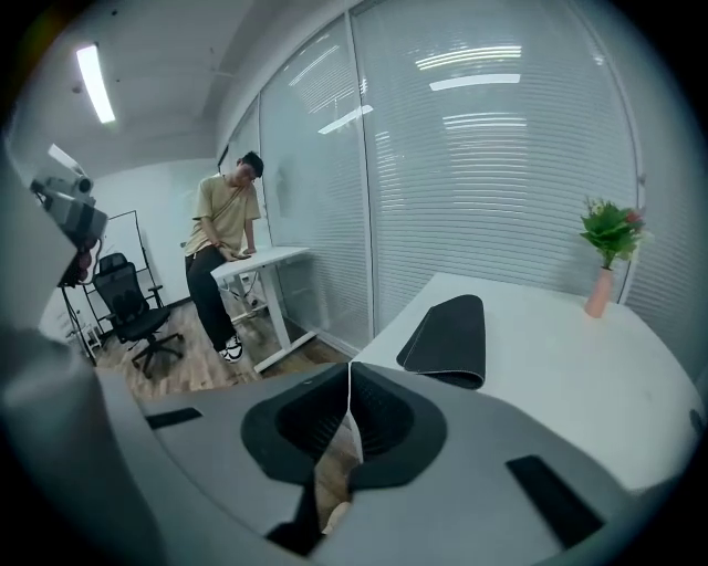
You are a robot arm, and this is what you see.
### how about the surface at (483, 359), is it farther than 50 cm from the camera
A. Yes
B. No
B

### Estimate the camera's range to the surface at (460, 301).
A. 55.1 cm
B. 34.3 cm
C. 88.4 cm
B

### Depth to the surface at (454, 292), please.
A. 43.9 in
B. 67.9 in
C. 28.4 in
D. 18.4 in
D

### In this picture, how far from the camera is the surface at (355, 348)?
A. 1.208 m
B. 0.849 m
A

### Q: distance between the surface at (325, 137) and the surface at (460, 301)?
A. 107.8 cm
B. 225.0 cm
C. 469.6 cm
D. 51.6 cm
A

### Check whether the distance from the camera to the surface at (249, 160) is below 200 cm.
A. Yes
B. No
A

